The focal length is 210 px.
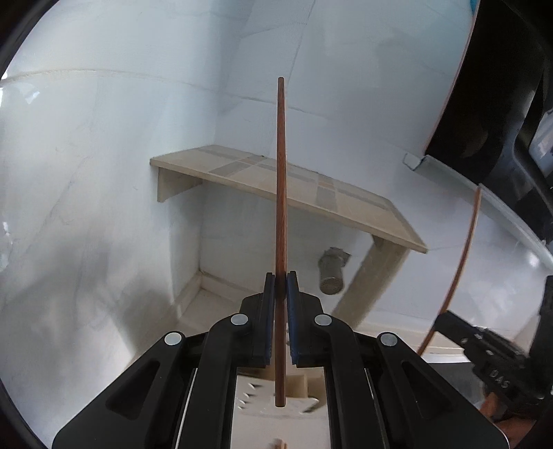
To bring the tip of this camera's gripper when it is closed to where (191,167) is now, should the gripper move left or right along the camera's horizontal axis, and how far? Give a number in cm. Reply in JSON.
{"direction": "left", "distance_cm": 8.4}

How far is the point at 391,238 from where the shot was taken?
16.8cm

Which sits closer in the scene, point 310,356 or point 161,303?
point 310,356

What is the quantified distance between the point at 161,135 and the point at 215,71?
0.412ft

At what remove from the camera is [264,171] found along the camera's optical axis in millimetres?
231

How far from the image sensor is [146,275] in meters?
0.239

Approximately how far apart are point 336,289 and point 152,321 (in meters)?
0.295

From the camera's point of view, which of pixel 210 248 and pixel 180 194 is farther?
pixel 210 248

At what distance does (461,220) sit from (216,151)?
0.419 meters

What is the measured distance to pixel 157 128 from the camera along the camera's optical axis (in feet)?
0.572

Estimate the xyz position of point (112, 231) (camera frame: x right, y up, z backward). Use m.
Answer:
(-0.162, -0.002, -0.160)

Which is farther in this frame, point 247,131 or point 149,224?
point 247,131

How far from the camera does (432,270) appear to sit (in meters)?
0.329

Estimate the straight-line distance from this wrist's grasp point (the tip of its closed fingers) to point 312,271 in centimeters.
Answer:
25.5

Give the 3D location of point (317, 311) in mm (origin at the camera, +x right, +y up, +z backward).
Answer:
(16, -35, -85)

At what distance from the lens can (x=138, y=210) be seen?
0.629ft

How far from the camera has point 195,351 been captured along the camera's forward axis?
0.064m

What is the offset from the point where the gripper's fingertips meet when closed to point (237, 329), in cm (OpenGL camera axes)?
(-1.5, -0.3, 5.8)

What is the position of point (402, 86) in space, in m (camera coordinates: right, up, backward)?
(0.176, 0.205, -0.215)

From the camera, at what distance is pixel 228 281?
0.428 m

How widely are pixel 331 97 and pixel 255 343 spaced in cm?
29.8

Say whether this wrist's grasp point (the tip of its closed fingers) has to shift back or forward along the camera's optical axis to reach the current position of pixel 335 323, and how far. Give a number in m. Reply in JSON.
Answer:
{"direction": "back", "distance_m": 0.055}

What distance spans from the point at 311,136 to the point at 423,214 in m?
0.219

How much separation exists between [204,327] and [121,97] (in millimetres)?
379

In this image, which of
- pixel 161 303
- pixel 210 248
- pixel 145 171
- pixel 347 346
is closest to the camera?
pixel 347 346

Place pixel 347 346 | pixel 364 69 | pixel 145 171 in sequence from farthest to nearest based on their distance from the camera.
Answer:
pixel 364 69, pixel 145 171, pixel 347 346

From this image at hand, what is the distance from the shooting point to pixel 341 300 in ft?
1.158
